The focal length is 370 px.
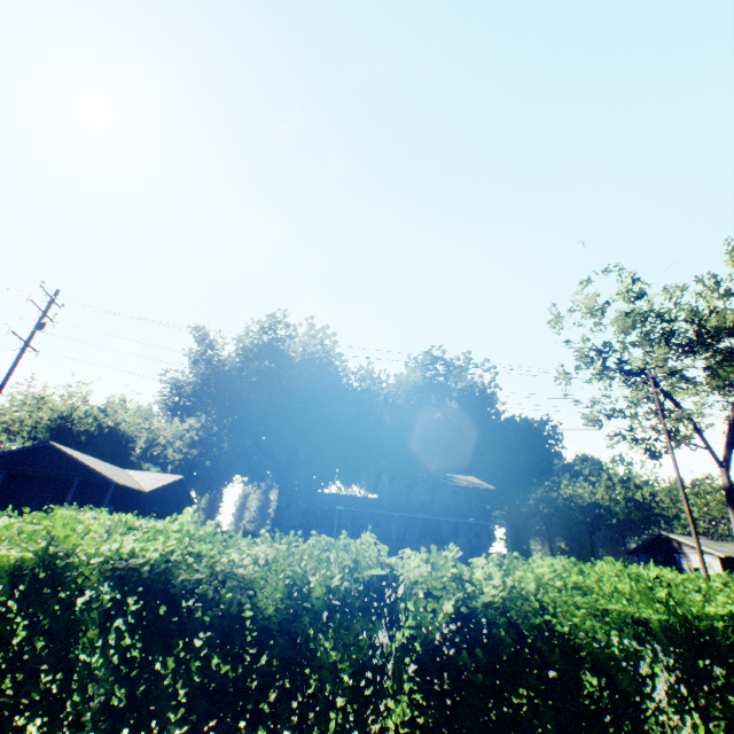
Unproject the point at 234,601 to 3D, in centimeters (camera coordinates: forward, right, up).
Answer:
(236, -85, -151)

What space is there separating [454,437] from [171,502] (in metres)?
39.3

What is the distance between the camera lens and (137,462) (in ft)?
196

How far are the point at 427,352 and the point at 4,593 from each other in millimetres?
68175

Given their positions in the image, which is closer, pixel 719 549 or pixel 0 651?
pixel 0 651

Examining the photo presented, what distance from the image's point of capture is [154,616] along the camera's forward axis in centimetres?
233

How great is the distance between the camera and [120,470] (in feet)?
107

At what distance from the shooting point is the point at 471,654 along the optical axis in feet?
8.36

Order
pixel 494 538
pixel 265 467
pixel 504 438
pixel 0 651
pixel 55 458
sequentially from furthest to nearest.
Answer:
1. pixel 265 467
2. pixel 504 438
3. pixel 494 538
4. pixel 55 458
5. pixel 0 651

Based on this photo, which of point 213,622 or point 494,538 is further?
point 494,538

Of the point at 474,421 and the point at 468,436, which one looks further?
the point at 474,421

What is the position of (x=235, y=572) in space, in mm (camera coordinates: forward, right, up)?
(2531, -906, -1420)

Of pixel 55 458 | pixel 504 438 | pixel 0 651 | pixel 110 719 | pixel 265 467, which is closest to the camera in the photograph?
pixel 110 719

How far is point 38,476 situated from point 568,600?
35.8m

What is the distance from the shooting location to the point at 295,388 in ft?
169

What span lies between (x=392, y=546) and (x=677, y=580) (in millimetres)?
18668

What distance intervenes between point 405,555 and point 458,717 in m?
1.01

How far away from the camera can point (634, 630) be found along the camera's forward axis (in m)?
2.57

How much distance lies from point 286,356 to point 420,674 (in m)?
52.0

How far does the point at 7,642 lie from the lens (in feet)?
7.79

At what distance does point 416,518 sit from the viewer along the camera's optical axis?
3647 cm

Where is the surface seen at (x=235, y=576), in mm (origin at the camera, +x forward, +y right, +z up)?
(2504, -896, -1428)

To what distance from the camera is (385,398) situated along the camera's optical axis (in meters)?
64.6
